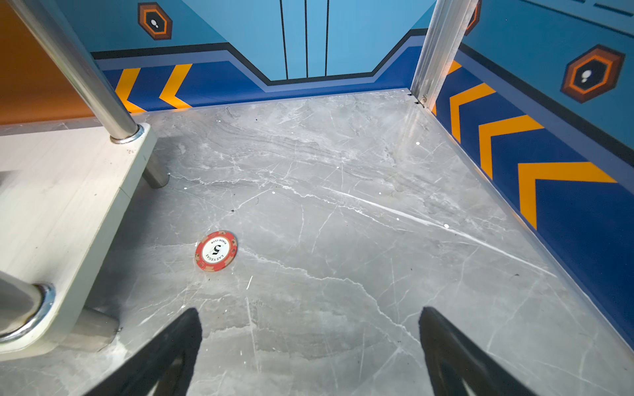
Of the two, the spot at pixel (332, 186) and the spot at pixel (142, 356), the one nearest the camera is the spot at pixel (142, 356).
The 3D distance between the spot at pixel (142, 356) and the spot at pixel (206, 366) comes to 0.125m.
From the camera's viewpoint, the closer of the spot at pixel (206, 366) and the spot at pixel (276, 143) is the spot at pixel (206, 366).
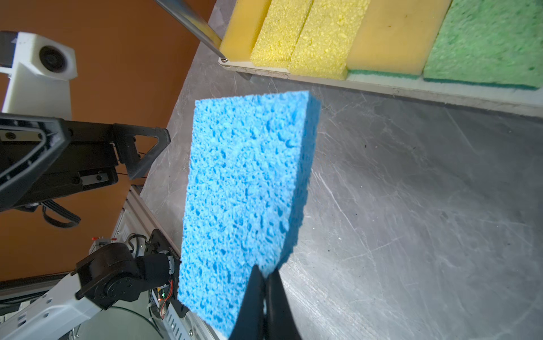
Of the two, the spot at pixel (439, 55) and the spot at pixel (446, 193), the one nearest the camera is the spot at pixel (439, 55).
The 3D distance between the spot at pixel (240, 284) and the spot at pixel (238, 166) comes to 0.054m.
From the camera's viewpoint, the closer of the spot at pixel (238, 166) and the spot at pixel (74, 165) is the spot at pixel (238, 166).
